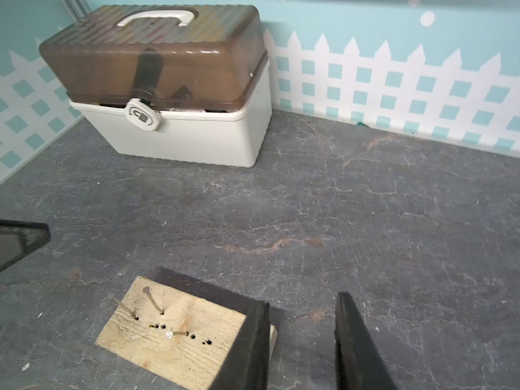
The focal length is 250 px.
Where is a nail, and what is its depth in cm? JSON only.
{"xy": [147, 289], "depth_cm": 33.3}
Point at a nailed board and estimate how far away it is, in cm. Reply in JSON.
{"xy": [187, 360], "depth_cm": 28.6}
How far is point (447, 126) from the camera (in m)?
0.54
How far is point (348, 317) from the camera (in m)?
0.07
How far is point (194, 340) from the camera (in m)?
0.30
